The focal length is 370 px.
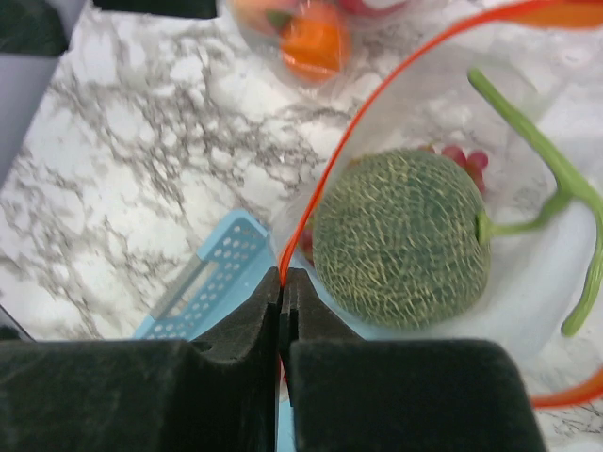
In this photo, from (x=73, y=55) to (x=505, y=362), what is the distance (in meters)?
0.743

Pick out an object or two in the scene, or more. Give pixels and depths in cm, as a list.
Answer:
- round green netted melon [400, 235]: 20.9 cm

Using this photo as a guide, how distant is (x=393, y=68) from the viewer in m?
0.393

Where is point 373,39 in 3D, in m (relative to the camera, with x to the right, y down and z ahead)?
(0.077, -0.207, 0.405)

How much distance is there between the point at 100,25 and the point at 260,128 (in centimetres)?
36.0

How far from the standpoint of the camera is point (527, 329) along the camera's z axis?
317 mm

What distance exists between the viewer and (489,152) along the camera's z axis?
347 millimetres

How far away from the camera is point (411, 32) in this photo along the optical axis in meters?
0.390

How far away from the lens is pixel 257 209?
0.432 m

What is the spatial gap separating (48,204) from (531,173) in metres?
0.649

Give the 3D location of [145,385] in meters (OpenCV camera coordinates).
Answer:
(-0.014, 0.014, 0.032)

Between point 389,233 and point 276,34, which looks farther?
point 276,34

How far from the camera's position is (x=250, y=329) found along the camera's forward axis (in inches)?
3.33

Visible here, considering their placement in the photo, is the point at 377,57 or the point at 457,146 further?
the point at 377,57

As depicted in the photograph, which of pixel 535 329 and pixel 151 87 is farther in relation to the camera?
pixel 151 87

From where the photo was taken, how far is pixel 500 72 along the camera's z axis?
1.154 feet

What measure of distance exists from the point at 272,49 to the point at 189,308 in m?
0.288

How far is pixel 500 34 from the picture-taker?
14.03 inches
